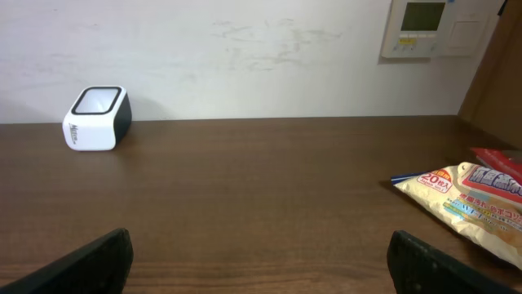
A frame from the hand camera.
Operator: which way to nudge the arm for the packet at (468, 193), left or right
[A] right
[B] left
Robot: [A] right
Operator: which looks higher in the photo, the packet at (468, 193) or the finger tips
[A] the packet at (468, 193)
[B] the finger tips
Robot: [A] the packet at (468, 193)
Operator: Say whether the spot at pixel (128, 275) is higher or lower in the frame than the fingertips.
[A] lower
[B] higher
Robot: [A] lower
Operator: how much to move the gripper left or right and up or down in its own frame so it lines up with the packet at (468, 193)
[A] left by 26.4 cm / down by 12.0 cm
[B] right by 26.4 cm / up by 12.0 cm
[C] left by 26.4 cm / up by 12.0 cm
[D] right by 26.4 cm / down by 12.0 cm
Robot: [D] right by 26.4 cm / down by 12.0 cm
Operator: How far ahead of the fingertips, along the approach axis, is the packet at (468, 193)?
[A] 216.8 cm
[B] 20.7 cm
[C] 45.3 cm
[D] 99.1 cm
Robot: [B] 20.7 cm
